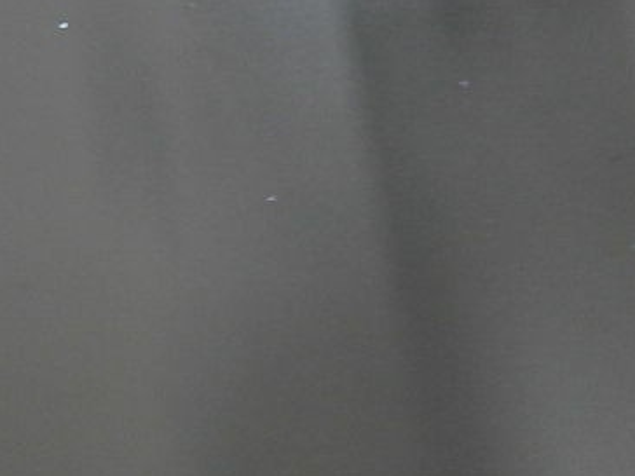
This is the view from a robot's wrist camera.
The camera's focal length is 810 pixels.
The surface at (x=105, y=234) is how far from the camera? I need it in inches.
From where the picture was taken, the surface at (x=105, y=234) is about 14.0in away.

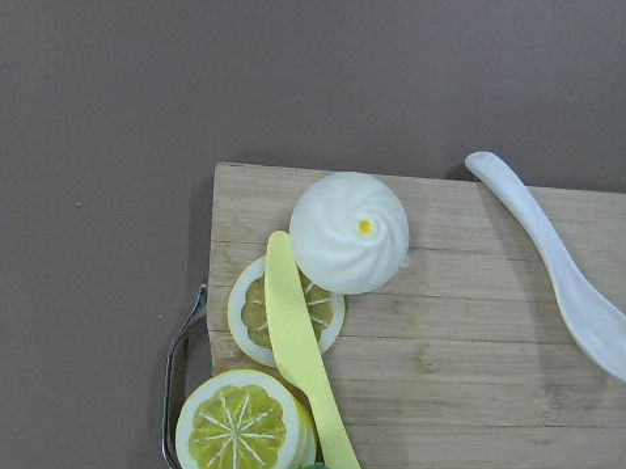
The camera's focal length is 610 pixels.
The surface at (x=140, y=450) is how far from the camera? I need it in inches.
From where the picture was taken, the surface at (x=140, y=450) is about 11.7in away.

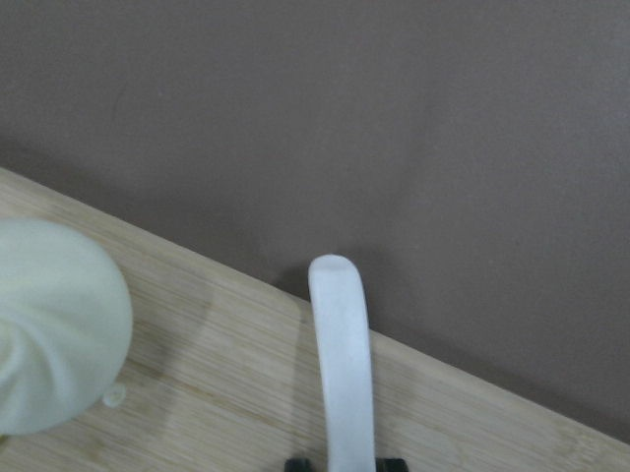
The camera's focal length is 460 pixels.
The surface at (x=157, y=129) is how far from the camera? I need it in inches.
From where the picture was taken, the surface at (x=157, y=129) is about 5.9in away.

